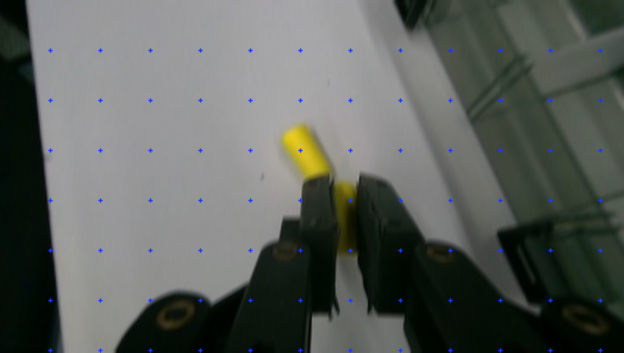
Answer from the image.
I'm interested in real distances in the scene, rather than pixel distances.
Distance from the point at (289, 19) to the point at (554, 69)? ~10.9 centimetres
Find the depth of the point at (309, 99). It's about 14.1 centimetres away.
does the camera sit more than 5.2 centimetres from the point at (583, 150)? Yes
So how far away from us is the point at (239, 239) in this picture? About 12.9 centimetres from the camera.
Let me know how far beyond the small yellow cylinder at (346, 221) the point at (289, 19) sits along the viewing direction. I'd say 5.6 centimetres.
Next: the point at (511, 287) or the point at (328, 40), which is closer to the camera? The point at (511, 287) is closest.
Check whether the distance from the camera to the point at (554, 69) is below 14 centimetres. Yes
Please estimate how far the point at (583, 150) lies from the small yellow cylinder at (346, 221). Roughly 10.6 centimetres in a straight line.
